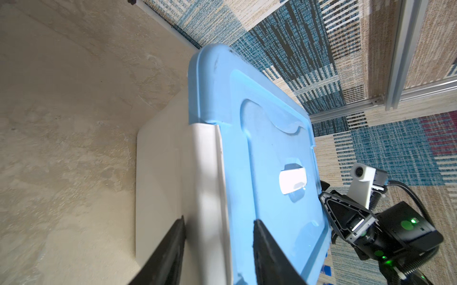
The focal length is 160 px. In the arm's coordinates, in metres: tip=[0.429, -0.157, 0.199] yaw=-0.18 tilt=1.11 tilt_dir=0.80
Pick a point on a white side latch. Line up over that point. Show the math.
White side latch: at (205, 184)
Spot straight below the gripper: (218, 229)
Error right in the image ~ -0.010 m
Error up in the image ~ 0.024 m
Image right, in the arm's axes = (cos(yaw), sin(yaw)) = (cos(-0.18), sin(-0.18)) = (0.984, -0.179)
Image up, in the arm's axes = (-sin(yaw), cos(yaw)) = (0.179, 0.984)
Move = error right * image right + error up * image up = -0.010 * (0.984, -0.179) + 0.024 * (0.179, 0.984) = (-0.006, 0.025) m
Target = tip + move = (0.429, -0.157) + (-0.006, 0.025) = (0.423, -0.132) m
Length of the move = sqrt((-0.006)**2 + 0.025**2) = 0.026 m
Lined up before moving (within 0.02 m)? 0.026 >= 0.02, so no
